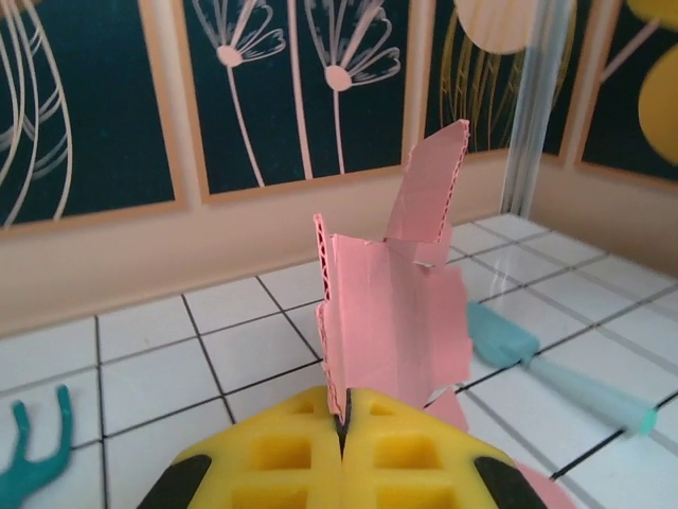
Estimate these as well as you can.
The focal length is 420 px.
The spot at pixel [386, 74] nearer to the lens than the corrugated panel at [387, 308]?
No
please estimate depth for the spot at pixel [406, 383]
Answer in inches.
Roughly 5.9 inches
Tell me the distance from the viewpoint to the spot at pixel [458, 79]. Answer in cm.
Roughly 66.7 centimeters
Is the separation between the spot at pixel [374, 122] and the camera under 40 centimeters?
No
